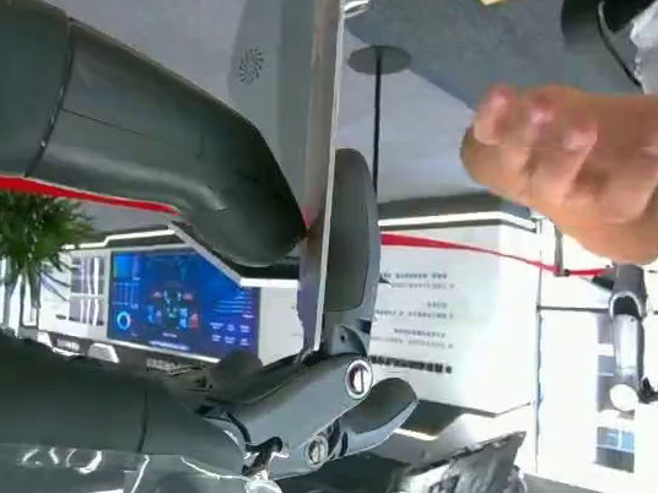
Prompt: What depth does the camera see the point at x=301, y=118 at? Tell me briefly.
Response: About 1.28m.

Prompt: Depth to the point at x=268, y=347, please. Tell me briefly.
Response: Somewhere near 7.28m.

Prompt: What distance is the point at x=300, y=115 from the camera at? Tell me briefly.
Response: 1.28m.

